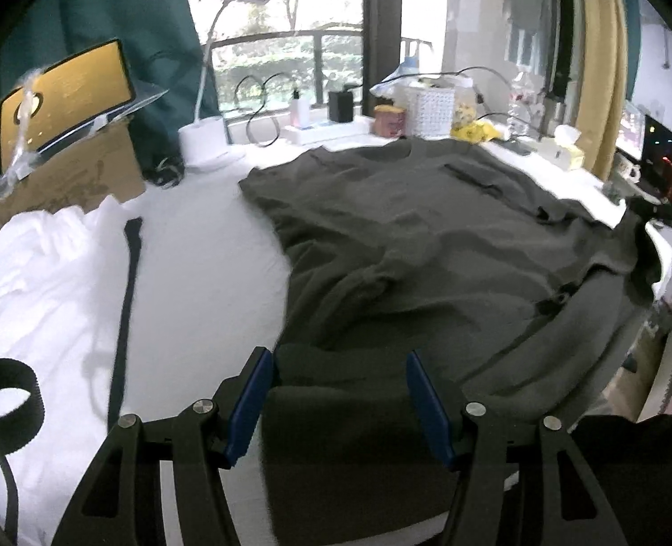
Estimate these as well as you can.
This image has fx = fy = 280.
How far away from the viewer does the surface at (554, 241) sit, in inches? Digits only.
9.1
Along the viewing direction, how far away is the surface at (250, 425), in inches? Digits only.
3.1
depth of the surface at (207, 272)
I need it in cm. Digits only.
20.5
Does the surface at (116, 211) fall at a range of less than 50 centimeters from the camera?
Yes.
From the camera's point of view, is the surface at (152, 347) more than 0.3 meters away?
No.
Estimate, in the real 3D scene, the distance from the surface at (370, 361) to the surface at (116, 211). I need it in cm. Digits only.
30.2
